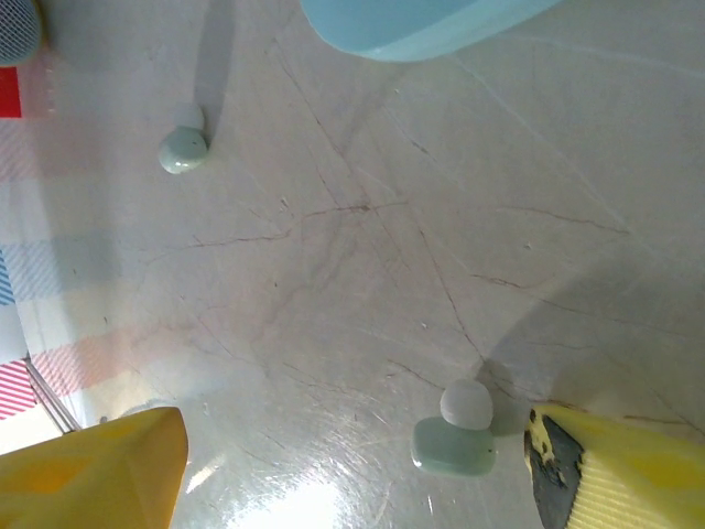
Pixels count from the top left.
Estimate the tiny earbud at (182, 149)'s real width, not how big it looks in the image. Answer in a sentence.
The real-world width of the tiny earbud at (182, 149) is close to 1.4 cm.
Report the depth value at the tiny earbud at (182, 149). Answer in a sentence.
The camera is separated from the tiny earbud at (182, 149) by 15.9 cm.
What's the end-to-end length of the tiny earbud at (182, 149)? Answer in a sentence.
In real life, the tiny earbud at (182, 149) is about 2.6 cm long.
